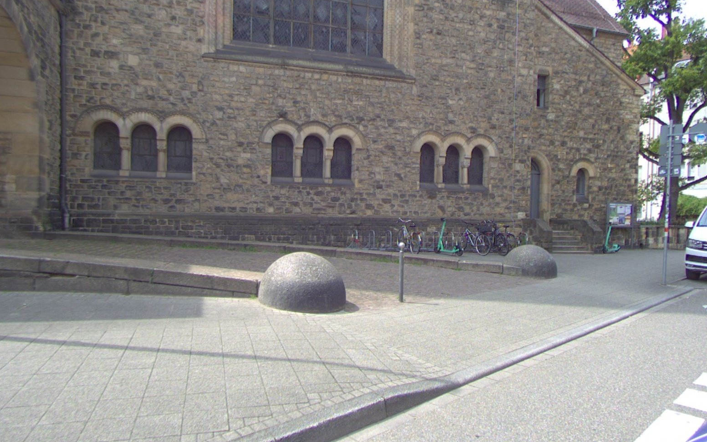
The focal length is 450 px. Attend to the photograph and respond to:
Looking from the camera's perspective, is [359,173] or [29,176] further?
[359,173]

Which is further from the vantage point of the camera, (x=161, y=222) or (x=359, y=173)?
(x=359, y=173)

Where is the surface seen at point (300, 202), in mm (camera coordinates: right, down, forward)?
(-1744, -580, 14799)

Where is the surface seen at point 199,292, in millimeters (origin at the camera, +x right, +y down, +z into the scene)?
(-2291, 1031, 6631)

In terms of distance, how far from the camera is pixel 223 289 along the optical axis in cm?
664

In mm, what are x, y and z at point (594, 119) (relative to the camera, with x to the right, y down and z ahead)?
(10239, -4176, 19779)

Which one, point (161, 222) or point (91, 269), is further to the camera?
point (161, 222)

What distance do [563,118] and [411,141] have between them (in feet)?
24.8

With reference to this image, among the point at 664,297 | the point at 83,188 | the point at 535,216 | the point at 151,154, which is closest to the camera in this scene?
the point at 664,297

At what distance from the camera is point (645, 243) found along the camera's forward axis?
20.8 m

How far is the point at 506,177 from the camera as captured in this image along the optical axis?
17275 mm

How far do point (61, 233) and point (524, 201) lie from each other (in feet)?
50.3

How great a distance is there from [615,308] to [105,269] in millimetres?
8020

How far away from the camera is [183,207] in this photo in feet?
44.9

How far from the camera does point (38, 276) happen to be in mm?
6383

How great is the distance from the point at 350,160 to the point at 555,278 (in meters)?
7.78

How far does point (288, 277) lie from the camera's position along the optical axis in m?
6.19

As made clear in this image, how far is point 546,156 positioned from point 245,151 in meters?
12.4

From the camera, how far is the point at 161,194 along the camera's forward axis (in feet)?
44.3

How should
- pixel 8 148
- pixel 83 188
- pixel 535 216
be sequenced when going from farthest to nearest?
pixel 535 216 → pixel 83 188 → pixel 8 148

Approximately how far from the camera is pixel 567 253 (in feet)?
53.5

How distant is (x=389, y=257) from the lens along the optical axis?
1182 cm

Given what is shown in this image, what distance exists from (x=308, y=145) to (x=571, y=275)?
875 cm
